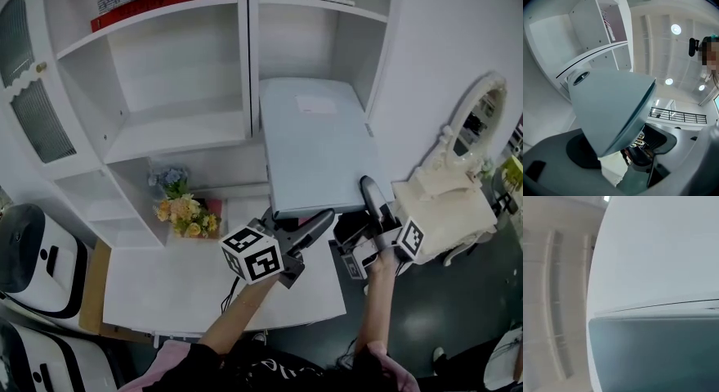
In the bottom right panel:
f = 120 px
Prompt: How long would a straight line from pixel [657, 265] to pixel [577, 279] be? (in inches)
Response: Just about 196.1 inches.

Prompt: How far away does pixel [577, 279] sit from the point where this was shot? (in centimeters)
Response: Estimated at 521.2 centimeters.

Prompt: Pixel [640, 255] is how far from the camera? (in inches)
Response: That's 30.4 inches.

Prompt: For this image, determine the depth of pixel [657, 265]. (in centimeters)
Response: Looks like 63.9 centimeters.

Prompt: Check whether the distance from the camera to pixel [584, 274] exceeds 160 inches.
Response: Yes

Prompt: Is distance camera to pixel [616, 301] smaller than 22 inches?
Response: No

